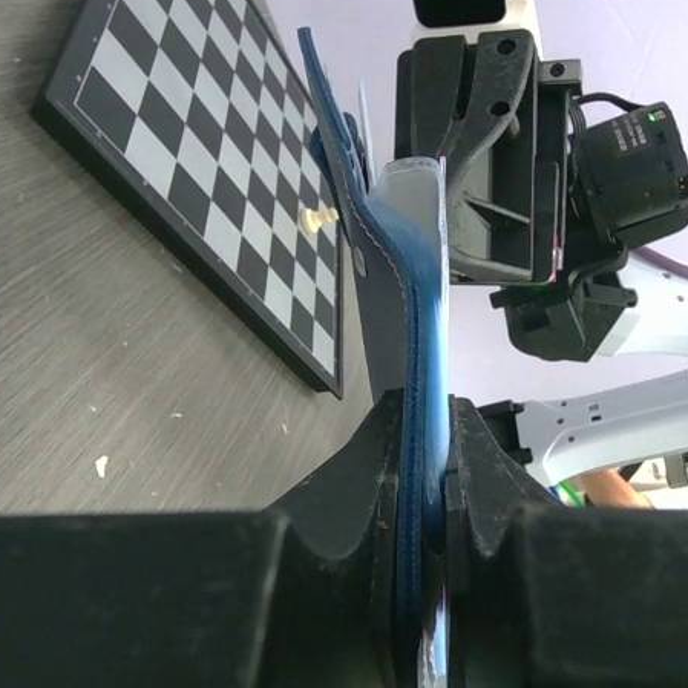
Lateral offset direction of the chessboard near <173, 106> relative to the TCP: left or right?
left

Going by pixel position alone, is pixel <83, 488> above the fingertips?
no

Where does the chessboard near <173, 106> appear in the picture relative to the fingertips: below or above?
above

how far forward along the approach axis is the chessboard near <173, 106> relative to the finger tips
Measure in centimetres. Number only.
29.0

